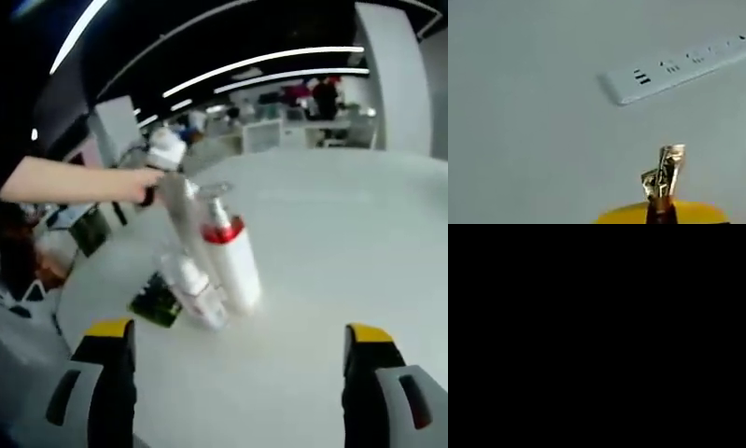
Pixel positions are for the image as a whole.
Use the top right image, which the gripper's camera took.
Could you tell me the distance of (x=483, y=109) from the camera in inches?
10.61

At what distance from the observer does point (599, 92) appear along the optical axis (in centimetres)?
26.7

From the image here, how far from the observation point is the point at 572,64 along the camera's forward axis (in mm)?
306

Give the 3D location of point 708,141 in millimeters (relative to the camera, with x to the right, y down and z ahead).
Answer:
(105, 30, 207)

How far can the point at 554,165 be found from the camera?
212mm

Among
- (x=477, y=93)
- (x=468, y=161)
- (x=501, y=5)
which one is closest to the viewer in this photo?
(x=468, y=161)

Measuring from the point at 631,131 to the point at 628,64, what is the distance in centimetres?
10.5

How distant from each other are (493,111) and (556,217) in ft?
0.49

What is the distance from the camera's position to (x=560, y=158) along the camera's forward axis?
216mm

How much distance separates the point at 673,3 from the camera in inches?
16.32

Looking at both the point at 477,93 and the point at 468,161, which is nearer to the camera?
the point at 468,161

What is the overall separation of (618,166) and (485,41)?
0.33m

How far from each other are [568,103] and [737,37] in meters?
0.29

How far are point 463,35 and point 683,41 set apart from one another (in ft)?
1.39

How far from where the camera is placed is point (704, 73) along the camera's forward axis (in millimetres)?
271

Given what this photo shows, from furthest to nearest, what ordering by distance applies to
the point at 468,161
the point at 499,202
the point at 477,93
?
the point at 477,93 > the point at 468,161 > the point at 499,202

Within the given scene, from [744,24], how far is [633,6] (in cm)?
21.6

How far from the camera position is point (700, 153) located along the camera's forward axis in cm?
20.1

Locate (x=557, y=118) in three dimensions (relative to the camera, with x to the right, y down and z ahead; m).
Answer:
(-0.042, 0.007, 0.248)

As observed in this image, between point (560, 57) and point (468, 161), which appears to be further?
point (560, 57)

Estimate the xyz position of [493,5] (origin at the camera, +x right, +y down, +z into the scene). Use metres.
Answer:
(-0.271, -0.248, 0.503)

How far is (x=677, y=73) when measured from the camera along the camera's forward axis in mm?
274

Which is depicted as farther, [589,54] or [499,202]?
[589,54]
